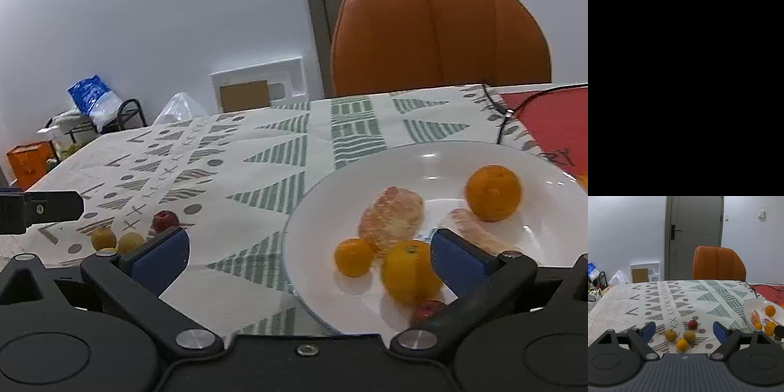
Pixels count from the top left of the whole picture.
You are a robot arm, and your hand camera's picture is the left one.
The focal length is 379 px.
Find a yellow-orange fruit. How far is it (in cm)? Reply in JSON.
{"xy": [409, 271], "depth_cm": 19.3}
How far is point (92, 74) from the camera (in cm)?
190.6
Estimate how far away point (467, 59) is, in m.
0.756
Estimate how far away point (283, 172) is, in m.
0.383
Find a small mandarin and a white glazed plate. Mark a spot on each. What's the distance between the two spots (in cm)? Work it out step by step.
Small mandarin: pixel (353, 256), depth ≈ 22.8 cm
White glazed plate: pixel (566, 210), depth ≈ 20.8 cm
Offset in the image plane ≈ 14.7 cm
Depth offset = 22.8 − 20.8 = 2.0 cm
Straight-line distance = √(offset in the image plane² + depth offset²) = √(14.7² + 2.0²) = 14.8 cm
